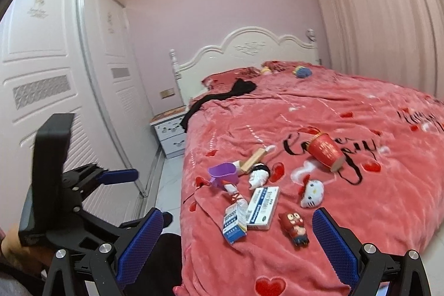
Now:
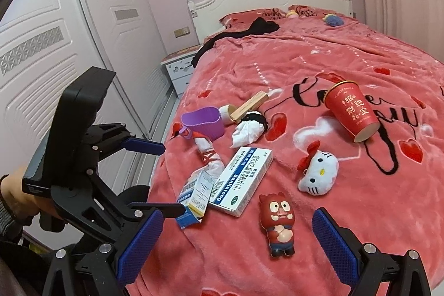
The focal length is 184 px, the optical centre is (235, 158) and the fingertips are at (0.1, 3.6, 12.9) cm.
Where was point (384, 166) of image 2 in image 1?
[353, 181]
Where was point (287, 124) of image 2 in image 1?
[285, 169]
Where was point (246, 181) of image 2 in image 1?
[268, 207]
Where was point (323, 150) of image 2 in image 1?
[312, 180]
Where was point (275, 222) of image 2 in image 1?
[293, 224]
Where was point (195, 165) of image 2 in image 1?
[224, 204]
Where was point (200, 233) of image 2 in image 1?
[246, 243]
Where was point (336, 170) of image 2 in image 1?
[322, 189]
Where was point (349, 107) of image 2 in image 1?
[324, 150]
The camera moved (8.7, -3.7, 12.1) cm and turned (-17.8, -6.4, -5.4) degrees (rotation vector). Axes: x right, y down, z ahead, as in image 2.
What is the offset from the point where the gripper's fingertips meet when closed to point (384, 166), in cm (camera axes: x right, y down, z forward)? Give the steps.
Match in image 1: (353, 181)
Lens distortion: too large to triangulate
Depth by eye ≈ 18.5 cm
Right of the camera ≈ 20.0 cm
Down from the camera ≈ 1.1 cm
Offset = (right, down, depth) - fingertips = (20.0, 1.1, 18.5) - (0.1, 3.6, 12.9) = (19.9, -2.5, 5.6) cm
Between the fingers? no
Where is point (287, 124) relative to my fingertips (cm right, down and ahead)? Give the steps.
Match in image 1: (285, 169)
Lens distortion: small
With the camera's turn undone = (285, 169) rotated by (17.8, 6.4, 5.4) degrees = (311, 116)
Parallax in x = 311 - 287 = 24 px
Pixels from centre = 311 - 235 = 76 px
Depth = (focal length × move right - pixels from centre × move ahead) / parallax = (184 × 8.7 - 76 × 12.1) / 24 = (1600.8 - 919.6) / 24 = 681.2 / 24 = 28.4 cm
Right of the camera ≈ 8.4 cm
Down from the camera ≈ -5.4 cm
Offset = (right, down, depth) - fingertips = (8.4, -5.4, 28.4) - (0.1, 3.6, 12.9) = (8.3, -9.0, 15.5) cm
Between the fingers? no
